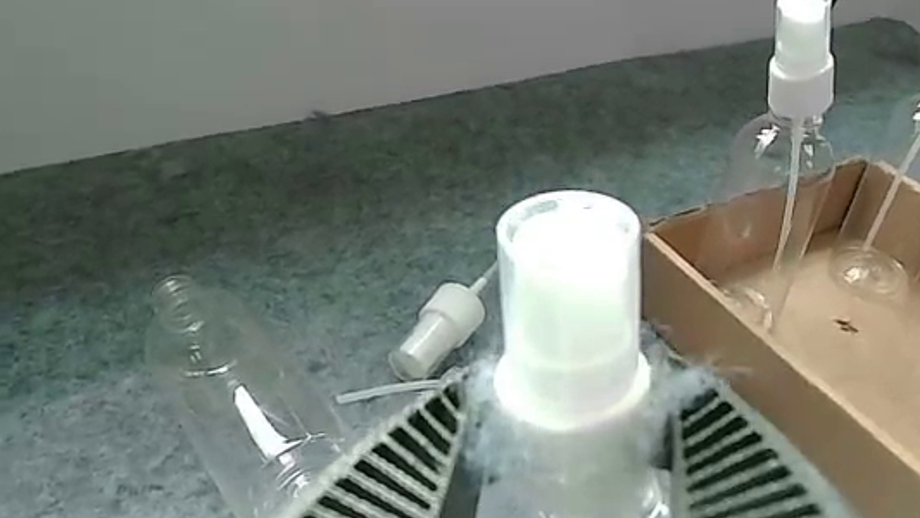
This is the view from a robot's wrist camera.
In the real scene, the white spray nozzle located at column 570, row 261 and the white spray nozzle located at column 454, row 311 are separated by 0.227 meters, point to point.
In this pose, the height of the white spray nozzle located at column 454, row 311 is 0.021 meters.
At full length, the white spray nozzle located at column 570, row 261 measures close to 0.029 meters.
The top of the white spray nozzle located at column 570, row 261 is 0.179 meters above the table.
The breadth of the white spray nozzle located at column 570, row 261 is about 0.018 meters.
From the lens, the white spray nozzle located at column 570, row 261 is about 0.097 meters away.
